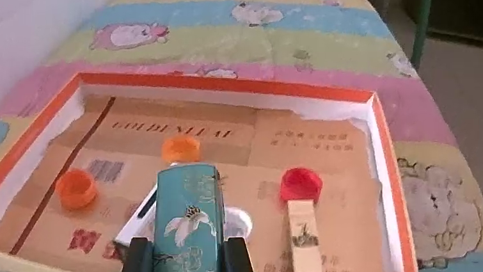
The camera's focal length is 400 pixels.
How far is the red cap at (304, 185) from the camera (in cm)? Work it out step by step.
True span ≈ 3.1 cm
Edge pixels: (279, 185), (322, 186)
Apparent span = √((322 - 279)² + (186 - 185)²) = 43 px
Depth = focal length × true span / apparent span = 400 × 3.1 / 43 = 28.8 cm
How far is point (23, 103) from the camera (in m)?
0.428
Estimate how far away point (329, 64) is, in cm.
45.2
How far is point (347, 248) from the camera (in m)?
0.245
